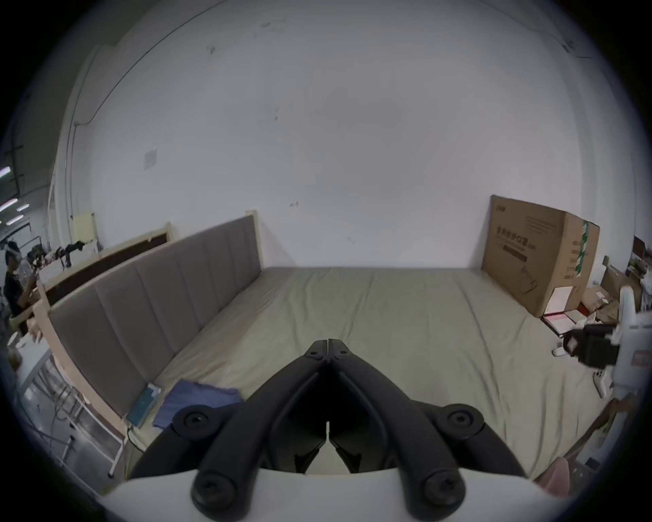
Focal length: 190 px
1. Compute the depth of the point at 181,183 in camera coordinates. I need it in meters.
1.140
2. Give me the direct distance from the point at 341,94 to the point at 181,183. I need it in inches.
50.9
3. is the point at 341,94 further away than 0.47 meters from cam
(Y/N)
Y
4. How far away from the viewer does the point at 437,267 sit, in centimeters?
109.4
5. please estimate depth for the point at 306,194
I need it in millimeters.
1067
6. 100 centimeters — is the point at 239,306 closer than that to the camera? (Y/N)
Y
